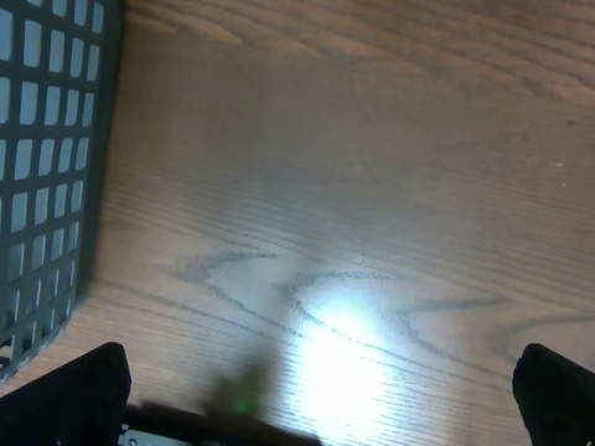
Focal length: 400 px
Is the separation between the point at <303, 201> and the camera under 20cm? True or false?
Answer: false
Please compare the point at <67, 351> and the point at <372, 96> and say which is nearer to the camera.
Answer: point at <372, 96>
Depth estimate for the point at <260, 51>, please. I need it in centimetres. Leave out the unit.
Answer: 35.4
